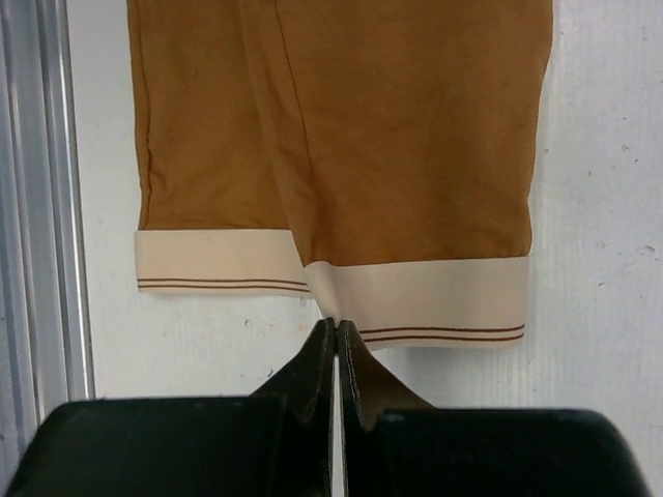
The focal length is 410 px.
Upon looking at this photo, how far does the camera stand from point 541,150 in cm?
18.3

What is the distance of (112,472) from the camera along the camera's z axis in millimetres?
29

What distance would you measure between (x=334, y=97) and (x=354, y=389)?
153mm

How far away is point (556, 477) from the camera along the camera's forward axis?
0.029m

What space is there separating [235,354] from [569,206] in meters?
0.190

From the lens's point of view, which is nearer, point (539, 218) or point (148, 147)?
point (539, 218)

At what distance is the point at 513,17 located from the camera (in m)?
0.173

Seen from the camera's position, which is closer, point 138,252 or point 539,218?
point 539,218

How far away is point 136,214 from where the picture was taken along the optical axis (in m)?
0.246

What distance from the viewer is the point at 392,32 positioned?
18.6 centimetres

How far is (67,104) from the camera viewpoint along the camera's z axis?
0.820ft

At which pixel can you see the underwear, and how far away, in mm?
(414, 135), 191 mm

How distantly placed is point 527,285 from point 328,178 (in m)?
0.105

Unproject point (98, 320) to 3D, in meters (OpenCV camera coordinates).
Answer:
(-0.156, 0.042, 0.262)

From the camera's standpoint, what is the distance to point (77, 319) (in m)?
0.265

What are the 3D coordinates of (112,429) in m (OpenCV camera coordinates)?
(-0.018, 0.014, 0.032)

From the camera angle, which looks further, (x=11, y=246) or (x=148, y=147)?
(x=11, y=246)

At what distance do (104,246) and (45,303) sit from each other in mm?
64
